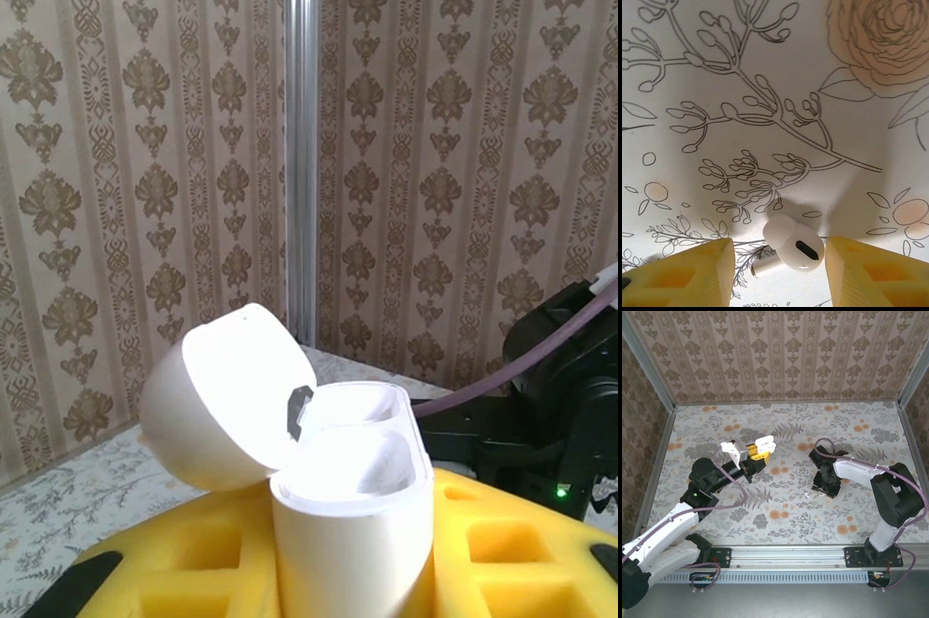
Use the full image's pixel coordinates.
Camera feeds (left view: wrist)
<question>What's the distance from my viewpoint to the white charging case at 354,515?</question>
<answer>It's 2.2 inches away.</answer>
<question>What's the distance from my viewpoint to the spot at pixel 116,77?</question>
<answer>It's 24.0 inches away.</answer>
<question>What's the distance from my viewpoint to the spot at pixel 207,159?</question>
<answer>It's 29.3 inches away.</answer>
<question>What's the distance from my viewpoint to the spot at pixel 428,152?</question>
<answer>It's 29.6 inches away.</answer>
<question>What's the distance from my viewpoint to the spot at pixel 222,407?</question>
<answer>It's 2.7 inches away.</answer>
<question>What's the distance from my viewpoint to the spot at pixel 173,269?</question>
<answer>It's 29.0 inches away.</answer>
